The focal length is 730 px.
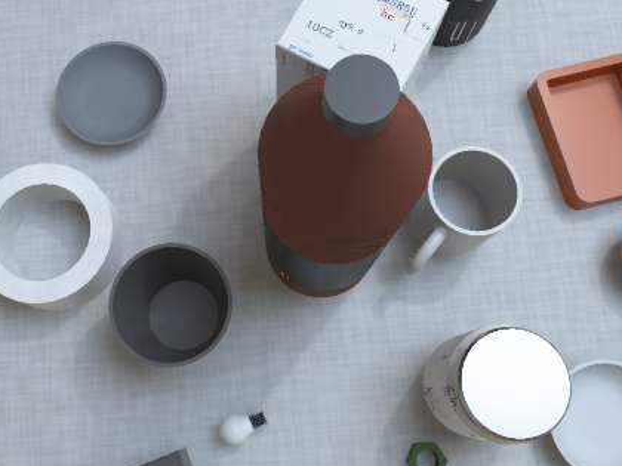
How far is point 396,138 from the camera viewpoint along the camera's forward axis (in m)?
0.324

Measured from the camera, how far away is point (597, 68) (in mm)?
613

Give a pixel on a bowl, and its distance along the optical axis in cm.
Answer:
[615, 423], 57.1 cm

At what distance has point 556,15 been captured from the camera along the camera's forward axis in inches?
25.51

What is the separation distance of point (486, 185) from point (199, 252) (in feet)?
0.768

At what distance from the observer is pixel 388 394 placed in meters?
0.572

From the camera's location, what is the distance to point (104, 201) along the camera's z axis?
0.546 meters

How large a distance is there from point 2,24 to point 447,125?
40.1 cm

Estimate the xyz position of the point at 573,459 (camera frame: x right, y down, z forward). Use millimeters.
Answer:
(191, 165, 552)

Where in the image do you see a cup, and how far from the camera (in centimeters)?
[171,305], 57.5 centimeters

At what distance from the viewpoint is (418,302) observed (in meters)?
0.589

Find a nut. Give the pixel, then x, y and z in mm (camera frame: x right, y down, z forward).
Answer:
(439, 460), at (94, 168, 551)

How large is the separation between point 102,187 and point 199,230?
90 mm

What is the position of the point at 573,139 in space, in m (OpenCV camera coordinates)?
(0.217, -0.078, 0.620)

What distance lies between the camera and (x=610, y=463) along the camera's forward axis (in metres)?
0.560

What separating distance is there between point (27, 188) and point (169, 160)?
11.8cm

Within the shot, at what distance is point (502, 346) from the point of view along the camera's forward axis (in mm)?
476
